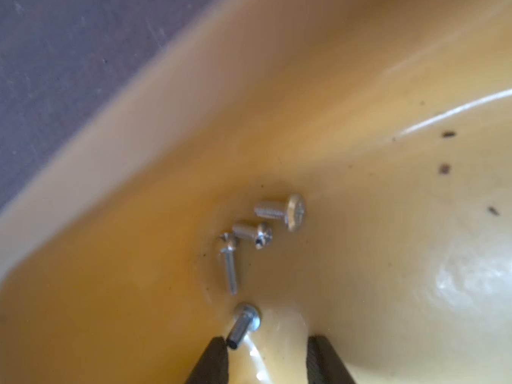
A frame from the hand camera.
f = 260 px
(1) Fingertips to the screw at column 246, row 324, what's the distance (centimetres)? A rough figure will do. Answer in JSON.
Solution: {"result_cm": 1}
